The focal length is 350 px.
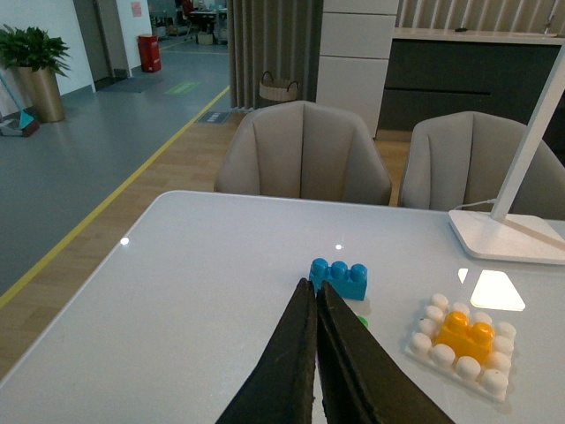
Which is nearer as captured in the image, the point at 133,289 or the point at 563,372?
the point at 563,372

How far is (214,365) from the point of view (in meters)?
0.478

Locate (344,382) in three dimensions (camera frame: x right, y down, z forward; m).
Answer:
(0.012, 0.032, 0.068)

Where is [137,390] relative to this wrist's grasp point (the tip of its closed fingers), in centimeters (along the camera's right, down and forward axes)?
(-19.3, 20.0, 34.3)

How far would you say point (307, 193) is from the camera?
1.004 metres

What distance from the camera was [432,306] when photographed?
0.539 meters

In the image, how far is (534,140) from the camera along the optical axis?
67.6 centimetres

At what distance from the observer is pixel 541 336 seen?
0.526 m

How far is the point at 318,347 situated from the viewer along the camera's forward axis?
0.284 ft

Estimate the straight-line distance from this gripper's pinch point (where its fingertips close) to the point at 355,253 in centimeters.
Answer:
61.4

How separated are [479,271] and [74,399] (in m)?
0.689

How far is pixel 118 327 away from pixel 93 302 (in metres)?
0.078

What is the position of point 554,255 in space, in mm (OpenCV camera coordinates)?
(533, 75, 681)

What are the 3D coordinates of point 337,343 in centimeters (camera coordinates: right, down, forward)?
(1.2, 2.6, 7.4)

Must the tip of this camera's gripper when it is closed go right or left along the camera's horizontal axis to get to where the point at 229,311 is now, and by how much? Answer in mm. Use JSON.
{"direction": "left", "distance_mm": 93}

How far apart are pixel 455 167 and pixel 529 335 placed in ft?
1.743

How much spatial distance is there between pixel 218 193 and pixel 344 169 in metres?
0.344

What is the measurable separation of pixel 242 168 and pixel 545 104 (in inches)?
26.36

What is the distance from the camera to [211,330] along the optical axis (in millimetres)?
528

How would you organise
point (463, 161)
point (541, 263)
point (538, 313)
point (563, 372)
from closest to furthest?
point (563, 372) < point (538, 313) < point (541, 263) < point (463, 161)

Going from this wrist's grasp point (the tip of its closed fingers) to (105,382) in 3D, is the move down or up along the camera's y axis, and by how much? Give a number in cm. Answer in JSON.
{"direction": "down", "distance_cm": 19.3}

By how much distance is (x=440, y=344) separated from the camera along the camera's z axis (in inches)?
18.79

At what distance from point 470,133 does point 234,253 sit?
2.390 feet

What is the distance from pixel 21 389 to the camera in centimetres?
44.3

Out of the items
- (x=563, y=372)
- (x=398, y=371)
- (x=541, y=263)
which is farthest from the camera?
(x=541, y=263)

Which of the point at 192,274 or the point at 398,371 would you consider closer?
the point at 398,371

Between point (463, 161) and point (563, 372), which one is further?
point (463, 161)
